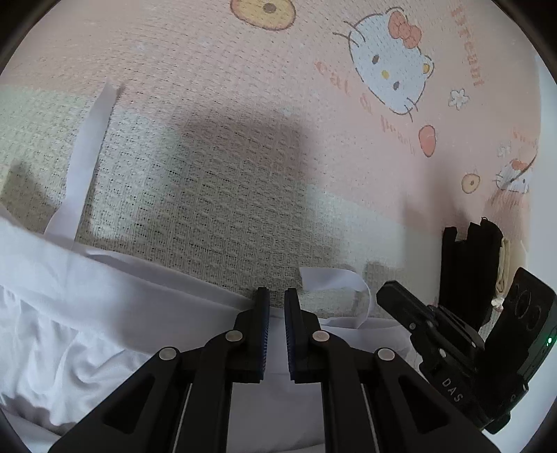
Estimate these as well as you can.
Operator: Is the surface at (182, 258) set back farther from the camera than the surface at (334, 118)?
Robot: no
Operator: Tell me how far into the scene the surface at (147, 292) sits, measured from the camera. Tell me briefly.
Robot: Depth: 3.3 in.
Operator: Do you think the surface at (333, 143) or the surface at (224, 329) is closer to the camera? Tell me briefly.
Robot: I'd say the surface at (224, 329).
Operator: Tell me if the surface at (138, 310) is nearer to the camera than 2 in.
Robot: no
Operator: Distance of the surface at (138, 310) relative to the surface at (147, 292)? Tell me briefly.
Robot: Best guess: 0.4 in.
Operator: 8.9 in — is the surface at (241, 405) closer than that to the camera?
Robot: yes
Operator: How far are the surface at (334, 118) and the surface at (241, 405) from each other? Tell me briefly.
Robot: Roughly 9.3 in in a straight line.
